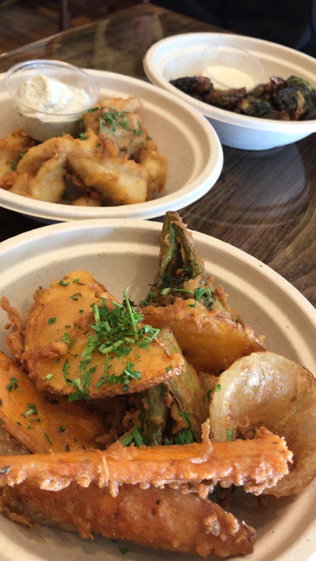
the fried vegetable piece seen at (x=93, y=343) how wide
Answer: About 4.9 cm, judging by the image.
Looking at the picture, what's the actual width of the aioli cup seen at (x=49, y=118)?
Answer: Probably around 6.4 cm.
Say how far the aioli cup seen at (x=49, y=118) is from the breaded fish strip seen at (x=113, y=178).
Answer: Straight line: 7.7 cm.
